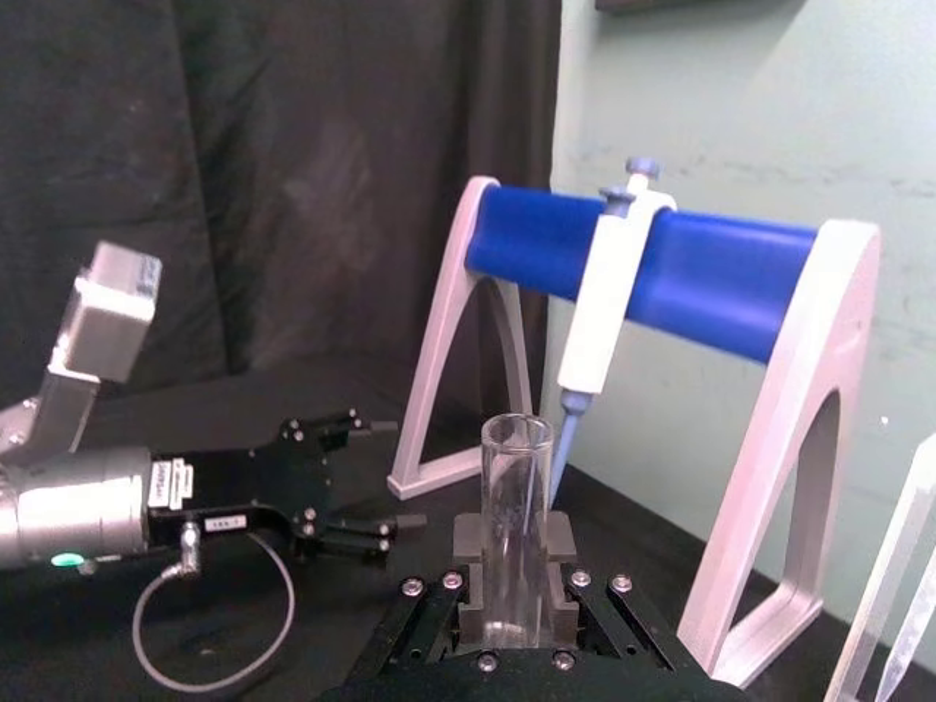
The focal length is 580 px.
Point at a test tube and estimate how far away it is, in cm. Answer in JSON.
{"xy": [515, 439], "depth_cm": 14.6}
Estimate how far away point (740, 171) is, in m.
0.667
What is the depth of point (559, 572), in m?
0.143
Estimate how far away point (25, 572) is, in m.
0.408
